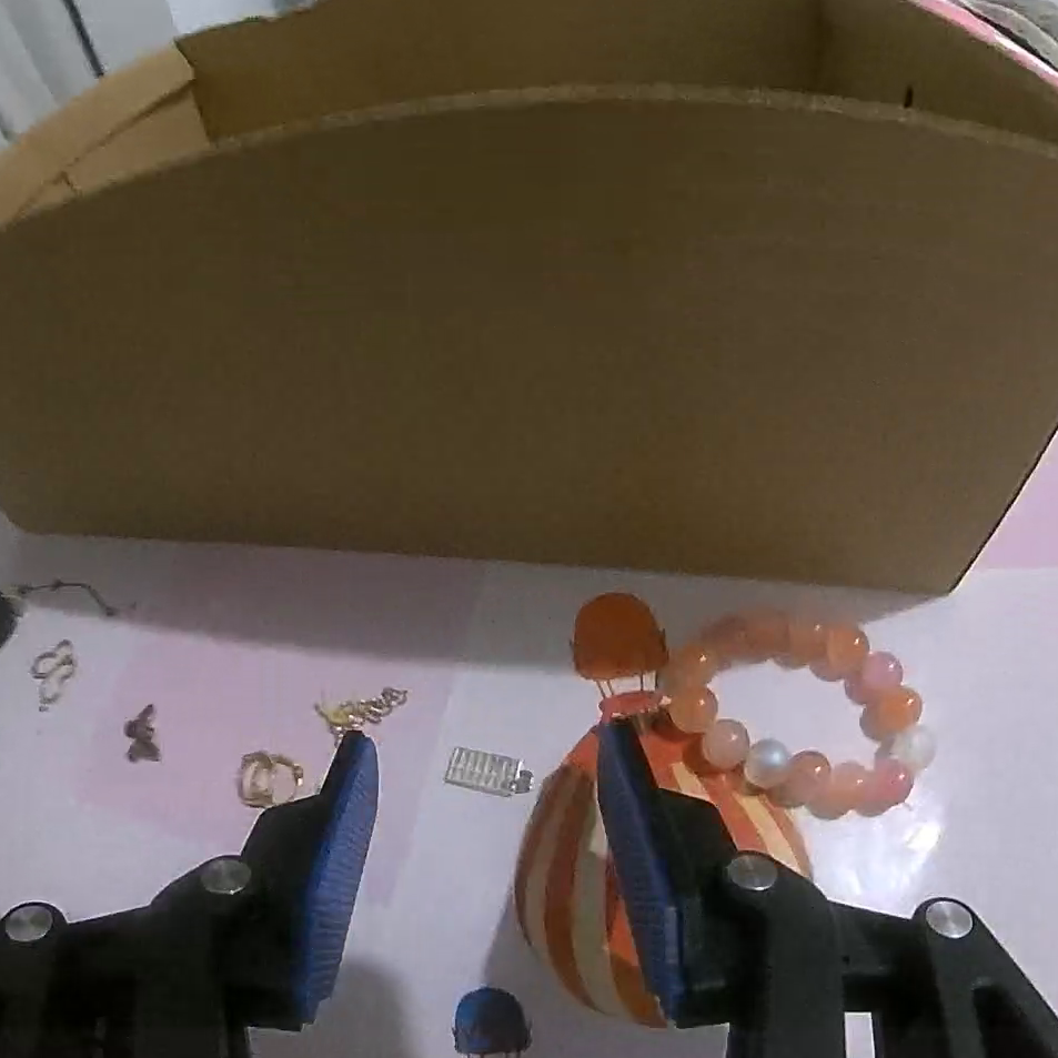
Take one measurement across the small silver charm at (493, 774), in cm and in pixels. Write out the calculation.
Actual span ≈ 1.9 cm
Edge pixels: (447, 765), (533, 782)
Span in the image = sqrt((533 - 447)^2 + (782 - 765)^2) = 88 px
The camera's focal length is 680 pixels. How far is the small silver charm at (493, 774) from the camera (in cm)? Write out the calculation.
Depth = focal length * actual span / span in the image = 680 * 1.9 / 88 = 14.7 cm
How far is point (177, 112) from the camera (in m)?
0.242
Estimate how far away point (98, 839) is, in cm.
14.3
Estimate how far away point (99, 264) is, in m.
0.099
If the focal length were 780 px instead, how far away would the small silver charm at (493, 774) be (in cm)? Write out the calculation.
Depth = focal length * actual span / span in the image = 780 * 1.9 / 88 = 16.8 cm
